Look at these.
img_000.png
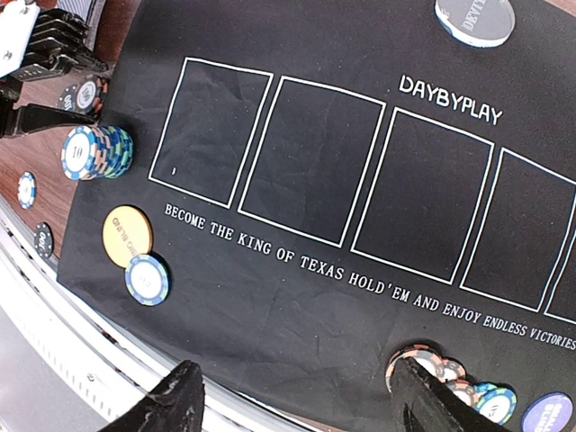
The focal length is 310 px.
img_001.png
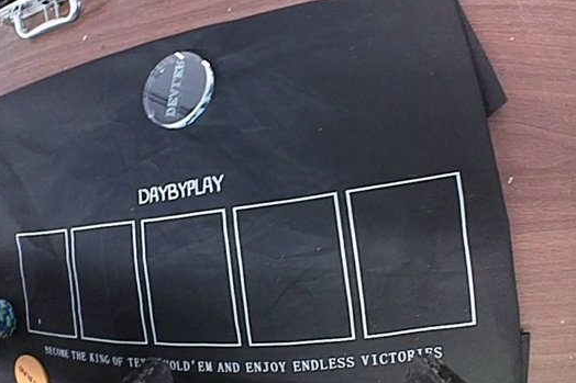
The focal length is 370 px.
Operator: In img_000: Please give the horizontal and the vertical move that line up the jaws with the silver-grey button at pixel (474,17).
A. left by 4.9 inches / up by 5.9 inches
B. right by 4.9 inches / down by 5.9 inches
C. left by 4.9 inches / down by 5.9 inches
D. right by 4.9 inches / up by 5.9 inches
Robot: D
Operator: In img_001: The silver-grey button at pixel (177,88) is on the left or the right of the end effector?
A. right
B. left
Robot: B
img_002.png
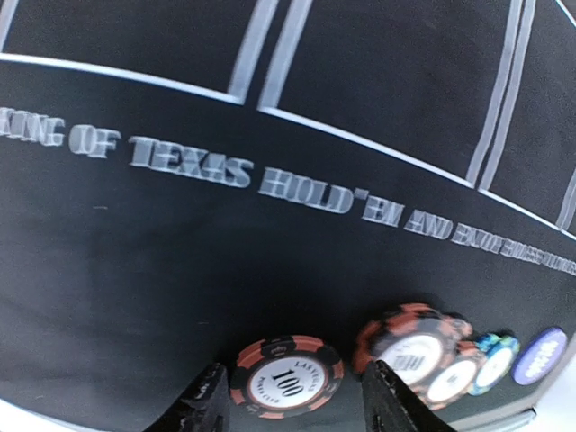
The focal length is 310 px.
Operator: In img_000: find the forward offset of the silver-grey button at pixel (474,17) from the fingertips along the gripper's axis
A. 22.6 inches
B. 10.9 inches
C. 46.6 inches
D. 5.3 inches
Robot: D
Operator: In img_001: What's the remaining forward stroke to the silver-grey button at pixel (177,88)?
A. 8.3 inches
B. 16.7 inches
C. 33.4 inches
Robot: A
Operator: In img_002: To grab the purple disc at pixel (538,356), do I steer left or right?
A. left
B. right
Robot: B
